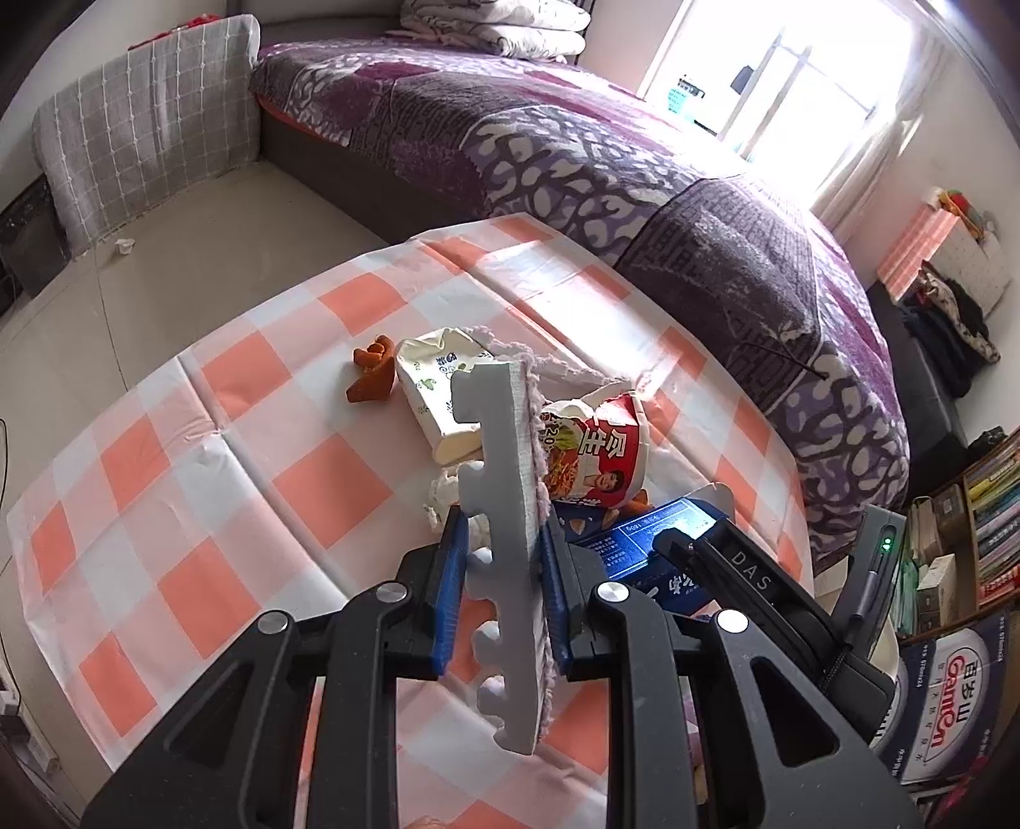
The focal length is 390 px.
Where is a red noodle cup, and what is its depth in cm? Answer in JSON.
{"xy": [597, 435], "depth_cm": 20.8}
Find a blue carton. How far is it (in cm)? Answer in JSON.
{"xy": [632, 562], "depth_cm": 20.5}
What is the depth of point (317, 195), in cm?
77.5
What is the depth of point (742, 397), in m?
0.380
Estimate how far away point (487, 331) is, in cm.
27.7
